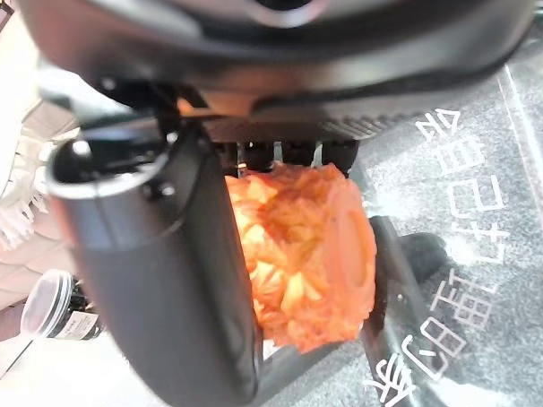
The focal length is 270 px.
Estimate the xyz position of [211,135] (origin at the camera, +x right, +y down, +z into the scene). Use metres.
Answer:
(-0.017, -0.019, 0.076)

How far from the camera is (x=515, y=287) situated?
0.389 feet

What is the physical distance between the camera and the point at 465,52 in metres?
0.044

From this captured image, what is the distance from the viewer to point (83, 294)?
0.252 meters

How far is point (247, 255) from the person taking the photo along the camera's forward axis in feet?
0.303

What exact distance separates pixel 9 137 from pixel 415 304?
779mm

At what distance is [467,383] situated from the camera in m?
0.115

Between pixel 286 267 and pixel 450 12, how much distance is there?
0.071 m

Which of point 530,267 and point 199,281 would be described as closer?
point 199,281

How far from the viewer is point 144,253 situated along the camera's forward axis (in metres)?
0.044

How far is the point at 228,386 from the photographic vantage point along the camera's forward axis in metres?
0.061

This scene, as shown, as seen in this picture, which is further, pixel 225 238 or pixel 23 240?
pixel 23 240

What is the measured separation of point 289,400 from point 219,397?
0.119 meters

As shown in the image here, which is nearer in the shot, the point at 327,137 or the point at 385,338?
the point at 327,137

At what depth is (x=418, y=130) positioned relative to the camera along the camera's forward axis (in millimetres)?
173

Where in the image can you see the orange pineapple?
(299,254)

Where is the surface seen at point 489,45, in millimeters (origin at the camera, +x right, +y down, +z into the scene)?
(34, -25, 44)

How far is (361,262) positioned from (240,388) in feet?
0.191
